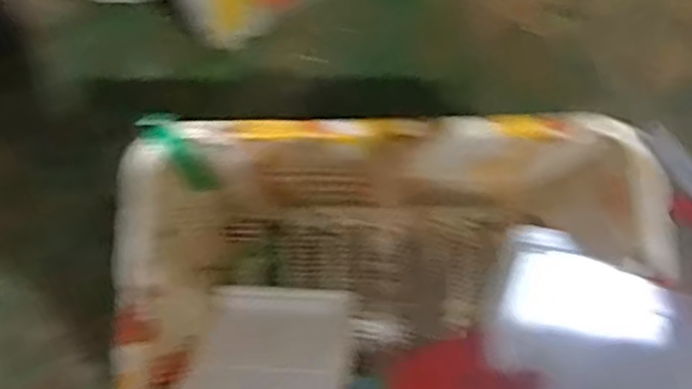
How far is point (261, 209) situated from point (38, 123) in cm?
44.0

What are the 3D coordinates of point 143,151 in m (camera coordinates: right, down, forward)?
(-0.257, -0.054, 0.877)

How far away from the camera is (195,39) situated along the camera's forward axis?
133.9 centimetres

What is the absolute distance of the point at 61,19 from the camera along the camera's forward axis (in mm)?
1253

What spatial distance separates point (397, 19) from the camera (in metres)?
1.407

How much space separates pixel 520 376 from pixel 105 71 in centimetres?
104.8

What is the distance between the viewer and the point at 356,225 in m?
1.191

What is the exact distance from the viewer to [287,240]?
3.966 ft

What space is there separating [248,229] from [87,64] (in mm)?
436

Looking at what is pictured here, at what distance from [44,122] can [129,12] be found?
0.257 m

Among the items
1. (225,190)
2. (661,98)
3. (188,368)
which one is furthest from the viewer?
(661,98)

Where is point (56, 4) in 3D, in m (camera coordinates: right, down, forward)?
(-0.514, -0.336, 1.246)

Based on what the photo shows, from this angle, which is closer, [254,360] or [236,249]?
[254,360]

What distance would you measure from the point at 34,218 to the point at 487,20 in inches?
37.27

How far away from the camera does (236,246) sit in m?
1.206

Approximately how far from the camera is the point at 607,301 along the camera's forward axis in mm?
523

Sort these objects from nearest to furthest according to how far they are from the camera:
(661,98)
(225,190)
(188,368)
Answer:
(188,368) → (225,190) → (661,98)

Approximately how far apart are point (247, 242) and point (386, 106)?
34.9 centimetres

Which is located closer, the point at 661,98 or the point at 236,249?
the point at 236,249

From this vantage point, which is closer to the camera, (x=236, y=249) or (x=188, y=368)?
(x=188, y=368)

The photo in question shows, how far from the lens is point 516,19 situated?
1379 mm

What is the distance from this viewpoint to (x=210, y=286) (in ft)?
3.558

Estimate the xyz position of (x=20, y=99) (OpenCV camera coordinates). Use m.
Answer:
(-0.578, -0.167, 1.237)
